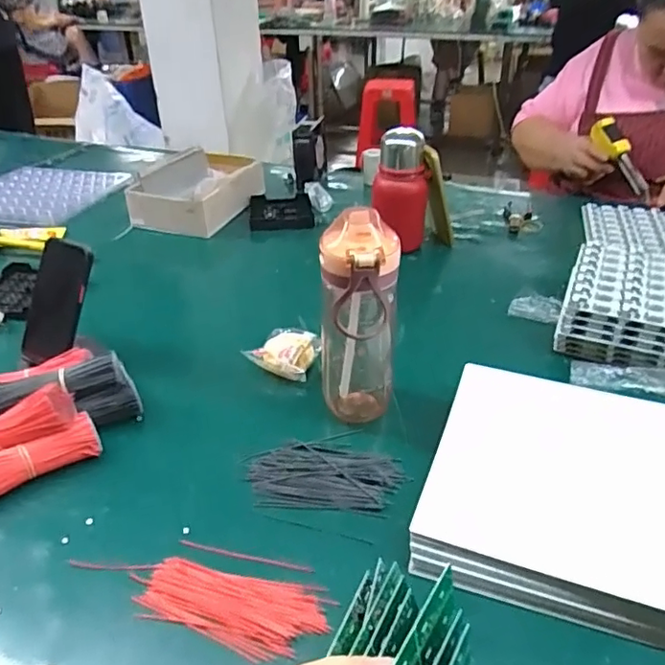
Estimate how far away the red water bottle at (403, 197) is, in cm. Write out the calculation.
Edge pixels: (402, 127), (402, 253)
True size ~ 19.5 cm
Size in pixels = 253 - 127 = 126 px
Focal length ~ 580 px
Depth = focal length * true size / size in pixels = 580 * 19.5 / 126 = 89.8 cm
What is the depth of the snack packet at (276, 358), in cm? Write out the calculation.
Edge pixels: (242, 350), (305, 381)
True size ~ 8.3 cm
Size in pixels = sqrt((305 - 242)**2 + (381 - 350)**2) = 70 px
Depth = focal length * true size / size in pixels = 580 * 8.3 / 70 = 68.8 cm
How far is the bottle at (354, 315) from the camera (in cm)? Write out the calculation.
Edge pixels: (359, 206), (359, 424)
True size ~ 21.1 cm
Size in pixels = 424 - 206 = 218 px
Depth = focal length * true size / size in pixels = 580 * 21.1 / 218 = 56.1 cm
